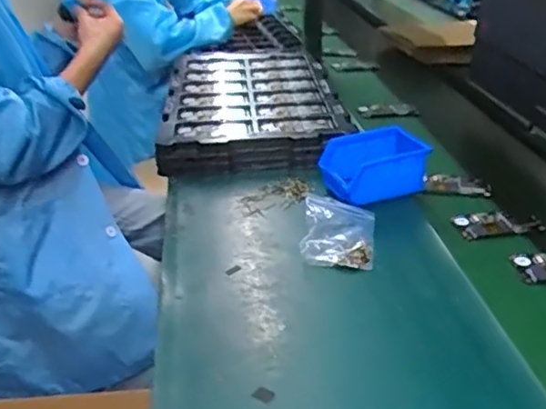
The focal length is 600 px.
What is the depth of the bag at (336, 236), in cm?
78.9
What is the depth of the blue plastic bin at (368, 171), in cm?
90.5
